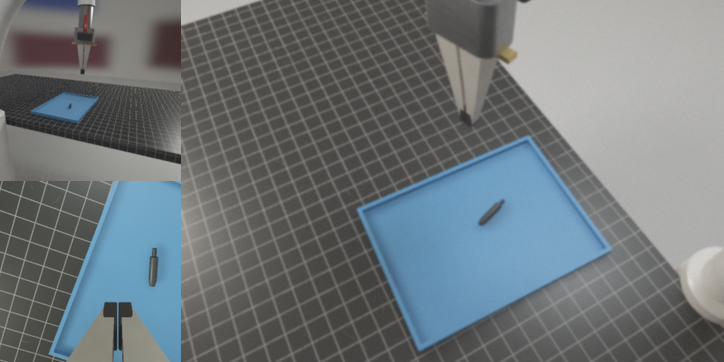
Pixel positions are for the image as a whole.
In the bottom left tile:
Looking through the camera, point (17, 253) is about 11.1 inches away.
Point (148, 243) appears at a camera distance of 10.3 inches.
The plug at pixel (152, 268) is at a depth of 10.2 inches.
The picture puts point (174, 290) at a depth of 10.8 inches.
The real-world distance between the plug at pixel (152, 268) and point (12, 184) is approximately 7.5 inches.
The distance between the lens and point (18, 293) is 11.6 inches.
The camera sees point (41, 238) at a depth of 10.8 inches.
